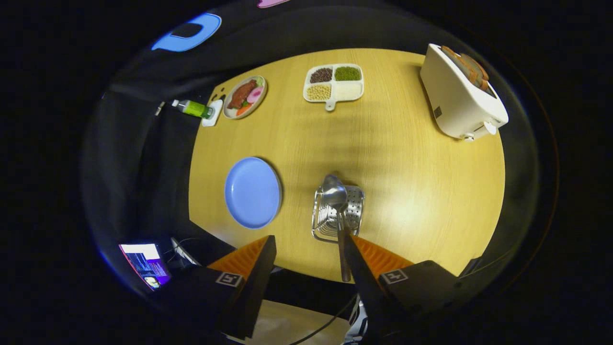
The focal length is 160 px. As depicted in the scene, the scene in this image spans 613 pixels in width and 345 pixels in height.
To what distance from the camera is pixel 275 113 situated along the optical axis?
41.8cm

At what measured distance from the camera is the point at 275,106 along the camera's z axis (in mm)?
421

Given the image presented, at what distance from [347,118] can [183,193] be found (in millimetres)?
1150

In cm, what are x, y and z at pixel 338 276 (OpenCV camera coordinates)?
(7.1, 27.3, 30.7)

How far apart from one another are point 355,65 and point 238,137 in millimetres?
454

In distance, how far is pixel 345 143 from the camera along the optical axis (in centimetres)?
33.6

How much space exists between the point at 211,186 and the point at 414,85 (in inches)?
29.82

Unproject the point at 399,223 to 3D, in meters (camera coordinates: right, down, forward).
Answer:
(0.184, 0.106, 0.275)

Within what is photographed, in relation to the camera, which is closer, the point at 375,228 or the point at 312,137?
the point at 375,228

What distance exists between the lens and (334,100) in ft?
1.108

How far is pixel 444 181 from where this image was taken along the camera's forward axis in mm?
242

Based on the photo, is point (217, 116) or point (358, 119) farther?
point (217, 116)

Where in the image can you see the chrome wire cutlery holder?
[354, 207]

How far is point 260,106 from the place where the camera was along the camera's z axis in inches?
17.55

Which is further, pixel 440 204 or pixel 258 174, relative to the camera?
pixel 258 174

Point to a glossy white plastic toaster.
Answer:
(460, 96)

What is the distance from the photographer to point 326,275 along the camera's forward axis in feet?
1.046

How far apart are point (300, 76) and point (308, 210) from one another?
46.0 centimetres

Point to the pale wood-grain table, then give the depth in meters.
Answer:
(421, 191), 0.263 meters

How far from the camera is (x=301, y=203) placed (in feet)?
1.192
